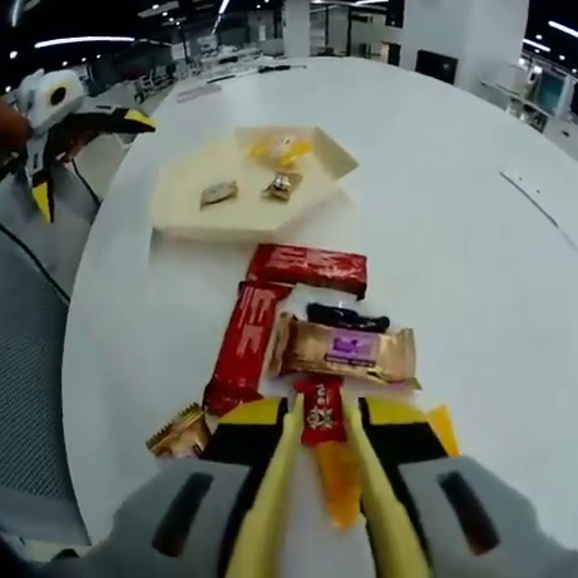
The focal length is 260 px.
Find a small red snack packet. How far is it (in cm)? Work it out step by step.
Location: (315, 267)
Edge pixels: (252, 257), (367, 278)
Span in pixels = √((367 - 252)² + (278 - 257)²) = 117 px
Actual span ≈ 8.5 cm
Distance = focal length · actual span / span in pixels = 260 · 8.5 / 117 = 18.9 cm
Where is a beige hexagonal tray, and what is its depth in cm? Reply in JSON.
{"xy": [251, 217], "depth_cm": 22.3}
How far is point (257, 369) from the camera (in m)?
0.14
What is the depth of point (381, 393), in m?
0.14
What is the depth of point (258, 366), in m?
0.14
